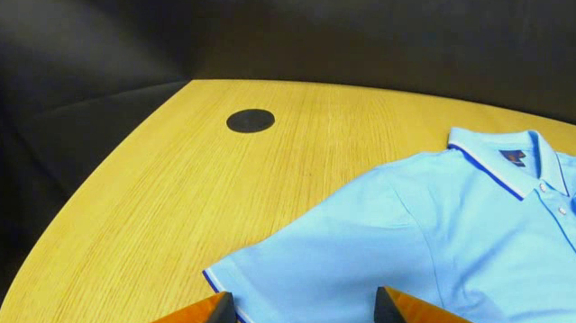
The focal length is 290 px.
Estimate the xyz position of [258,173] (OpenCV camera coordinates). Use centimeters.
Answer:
(-2.4, 1.1, 23.4)

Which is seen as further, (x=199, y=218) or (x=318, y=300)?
(x=199, y=218)

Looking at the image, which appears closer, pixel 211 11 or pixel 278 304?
pixel 278 304

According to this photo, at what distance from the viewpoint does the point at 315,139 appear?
282 mm

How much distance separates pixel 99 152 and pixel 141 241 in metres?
0.418

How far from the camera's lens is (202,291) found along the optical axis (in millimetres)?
138

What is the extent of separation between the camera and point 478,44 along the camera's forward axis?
1.046ft

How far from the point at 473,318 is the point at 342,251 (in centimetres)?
9.5

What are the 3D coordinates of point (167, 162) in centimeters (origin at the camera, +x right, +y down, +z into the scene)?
(-10.9, 0.0, 24.5)

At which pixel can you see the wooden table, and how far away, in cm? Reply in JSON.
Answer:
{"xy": [153, 205], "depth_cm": 19.5}

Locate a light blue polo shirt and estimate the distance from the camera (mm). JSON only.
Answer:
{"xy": [488, 241], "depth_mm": 162}

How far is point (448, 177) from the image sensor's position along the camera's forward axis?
22.3 centimetres

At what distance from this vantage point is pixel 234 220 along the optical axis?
189mm

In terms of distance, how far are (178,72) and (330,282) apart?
0.394 metres

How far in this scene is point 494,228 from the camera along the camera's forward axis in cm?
17.1

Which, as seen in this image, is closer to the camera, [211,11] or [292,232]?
[292,232]

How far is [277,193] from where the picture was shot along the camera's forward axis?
21.3 cm

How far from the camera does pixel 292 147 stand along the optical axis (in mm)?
268

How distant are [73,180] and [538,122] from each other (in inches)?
36.99
